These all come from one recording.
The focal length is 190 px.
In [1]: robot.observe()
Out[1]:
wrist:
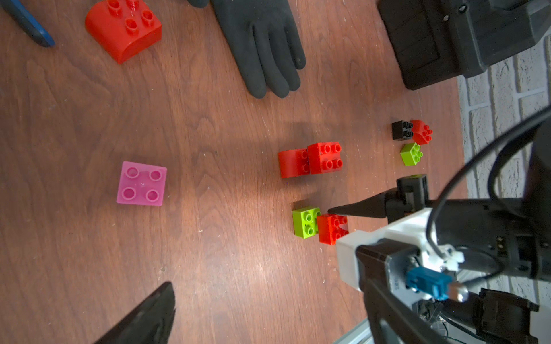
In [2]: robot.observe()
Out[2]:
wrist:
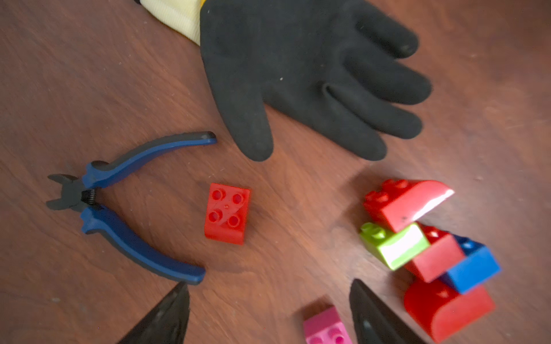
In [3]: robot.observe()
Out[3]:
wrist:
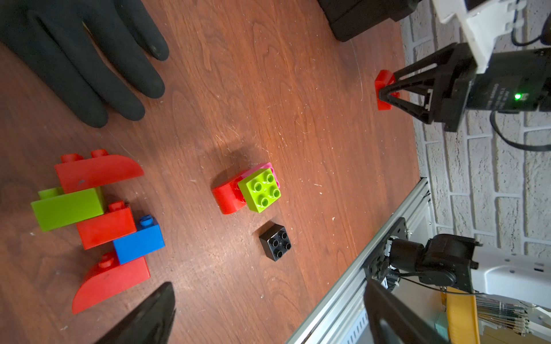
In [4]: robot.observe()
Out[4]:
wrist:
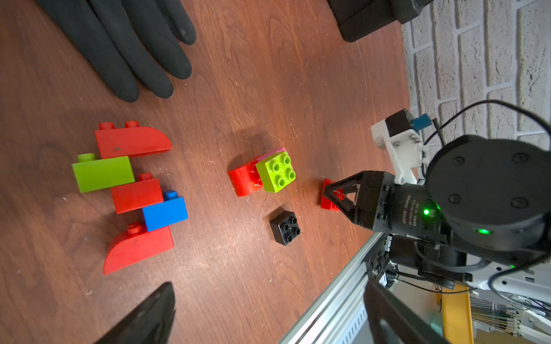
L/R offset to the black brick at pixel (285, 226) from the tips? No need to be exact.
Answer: Right 19 millimeters
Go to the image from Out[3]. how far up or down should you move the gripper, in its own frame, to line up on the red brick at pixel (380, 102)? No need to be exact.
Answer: Up 43 millimeters
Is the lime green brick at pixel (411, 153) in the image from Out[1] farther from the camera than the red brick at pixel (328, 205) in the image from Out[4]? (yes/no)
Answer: Yes
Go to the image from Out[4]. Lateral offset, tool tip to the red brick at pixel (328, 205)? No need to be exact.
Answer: Right 96 millimeters
